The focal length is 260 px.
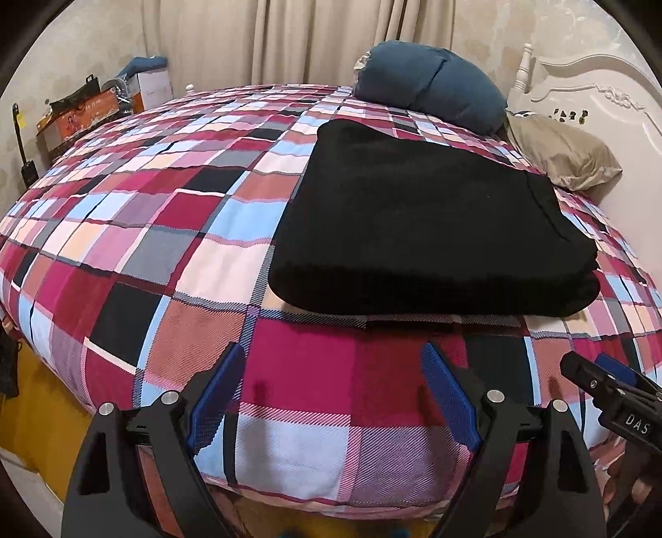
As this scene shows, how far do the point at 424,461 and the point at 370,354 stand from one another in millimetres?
70

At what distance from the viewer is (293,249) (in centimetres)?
12.9

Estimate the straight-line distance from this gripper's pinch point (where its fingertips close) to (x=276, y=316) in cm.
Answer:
4.0

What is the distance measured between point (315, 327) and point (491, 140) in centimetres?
83.6

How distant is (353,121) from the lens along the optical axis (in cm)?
25.0

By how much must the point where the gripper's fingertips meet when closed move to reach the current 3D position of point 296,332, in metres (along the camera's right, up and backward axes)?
(-0.021, 0.002, -0.014)

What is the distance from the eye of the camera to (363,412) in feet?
0.390

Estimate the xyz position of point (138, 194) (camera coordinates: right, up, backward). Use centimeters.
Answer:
(-22.7, 9.6, -22.3)

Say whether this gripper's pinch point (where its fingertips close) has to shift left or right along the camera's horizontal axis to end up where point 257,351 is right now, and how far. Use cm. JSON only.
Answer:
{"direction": "left", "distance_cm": 4.2}

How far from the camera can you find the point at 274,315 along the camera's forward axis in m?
0.150

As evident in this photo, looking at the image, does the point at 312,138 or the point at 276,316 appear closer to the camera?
the point at 276,316

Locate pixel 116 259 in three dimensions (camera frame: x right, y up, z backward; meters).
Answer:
(-0.185, 0.015, -0.160)

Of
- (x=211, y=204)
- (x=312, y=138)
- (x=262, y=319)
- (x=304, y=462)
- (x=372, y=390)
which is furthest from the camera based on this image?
(x=312, y=138)

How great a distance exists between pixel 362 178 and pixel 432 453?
185 mm

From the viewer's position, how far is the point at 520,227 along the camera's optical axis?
15.9 cm

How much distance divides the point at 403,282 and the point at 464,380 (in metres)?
0.061

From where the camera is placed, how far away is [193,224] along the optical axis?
194 millimetres

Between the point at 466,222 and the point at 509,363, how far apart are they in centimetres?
10.2

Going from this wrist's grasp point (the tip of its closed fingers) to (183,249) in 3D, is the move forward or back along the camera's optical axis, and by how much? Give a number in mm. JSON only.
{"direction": "forward", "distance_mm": 45}

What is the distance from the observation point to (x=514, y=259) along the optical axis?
0.446ft

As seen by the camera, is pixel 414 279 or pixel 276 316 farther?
pixel 276 316

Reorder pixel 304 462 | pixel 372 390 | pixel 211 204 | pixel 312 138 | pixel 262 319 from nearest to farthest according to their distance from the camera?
pixel 304 462 → pixel 372 390 → pixel 262 319 → pixel 211 204 → pixel 312 138

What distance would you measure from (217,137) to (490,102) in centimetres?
78.1

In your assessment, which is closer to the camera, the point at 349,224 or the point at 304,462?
the point at 304,462

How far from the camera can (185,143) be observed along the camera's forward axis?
13.30 inches

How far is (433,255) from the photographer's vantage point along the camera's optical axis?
0.434 feet

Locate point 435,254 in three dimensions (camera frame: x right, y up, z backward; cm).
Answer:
(5.8, 1.2, -13.3)
